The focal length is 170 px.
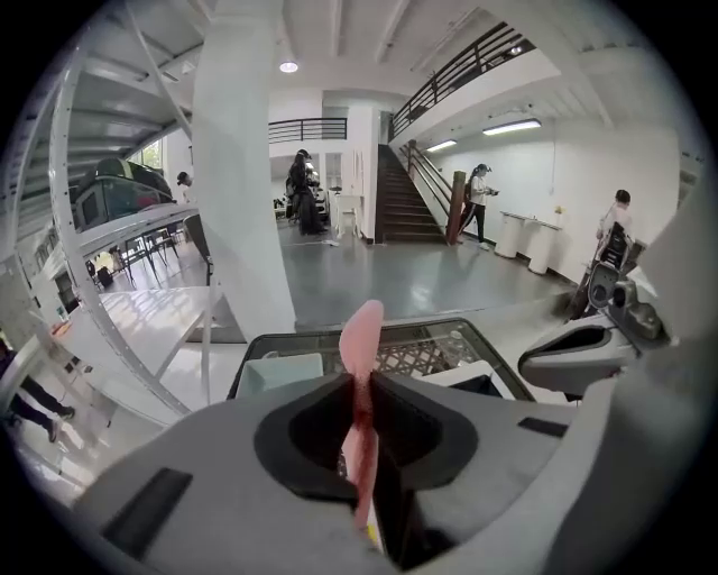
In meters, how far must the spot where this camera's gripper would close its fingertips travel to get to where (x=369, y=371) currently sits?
0.004

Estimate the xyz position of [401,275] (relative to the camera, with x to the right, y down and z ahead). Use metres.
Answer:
(0.421, -0.136, 1.717)

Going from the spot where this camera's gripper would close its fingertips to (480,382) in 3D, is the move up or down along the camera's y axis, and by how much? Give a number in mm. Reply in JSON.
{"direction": "down", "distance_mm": 96}

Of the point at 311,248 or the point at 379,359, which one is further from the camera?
the point at 311,248

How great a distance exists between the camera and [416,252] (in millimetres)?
2330

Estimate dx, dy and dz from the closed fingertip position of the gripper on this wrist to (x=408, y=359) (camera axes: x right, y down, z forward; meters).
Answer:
(0.107, 0.116, 0.265)

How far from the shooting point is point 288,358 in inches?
12.26

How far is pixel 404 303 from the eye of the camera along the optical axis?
1.313 m

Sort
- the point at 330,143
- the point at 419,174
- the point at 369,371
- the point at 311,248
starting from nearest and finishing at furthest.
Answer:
the point at 369,371
the point at 311,248
the point at 419,174
the point at 330,143

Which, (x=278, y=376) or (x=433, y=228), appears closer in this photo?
(x=278, y=376)

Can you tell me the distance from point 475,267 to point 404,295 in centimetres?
127.3

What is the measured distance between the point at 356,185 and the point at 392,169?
172.6cm

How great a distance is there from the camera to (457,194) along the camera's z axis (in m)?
2.339

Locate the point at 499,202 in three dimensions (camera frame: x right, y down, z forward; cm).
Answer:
(270.8, -167.8, 251.4)

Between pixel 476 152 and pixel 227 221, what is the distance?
470.5cm

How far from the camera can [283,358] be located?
31.0 cm

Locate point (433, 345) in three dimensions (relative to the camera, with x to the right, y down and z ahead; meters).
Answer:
(0.190, 0.147, 0.407)

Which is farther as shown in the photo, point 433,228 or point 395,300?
point 433,228

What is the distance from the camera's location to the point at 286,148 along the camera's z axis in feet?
13.461

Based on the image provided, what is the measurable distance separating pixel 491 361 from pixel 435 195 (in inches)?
139.26

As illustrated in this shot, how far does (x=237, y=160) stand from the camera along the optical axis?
40.4 cm

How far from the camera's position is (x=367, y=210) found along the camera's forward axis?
2473 millimetres

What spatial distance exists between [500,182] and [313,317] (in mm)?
4006

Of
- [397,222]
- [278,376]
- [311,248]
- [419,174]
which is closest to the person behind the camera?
[278,376]

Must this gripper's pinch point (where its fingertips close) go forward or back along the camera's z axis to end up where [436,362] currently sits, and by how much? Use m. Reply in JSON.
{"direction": "forward", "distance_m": 0.254}

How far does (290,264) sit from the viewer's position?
1.993 m

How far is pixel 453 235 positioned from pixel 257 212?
3012 mm
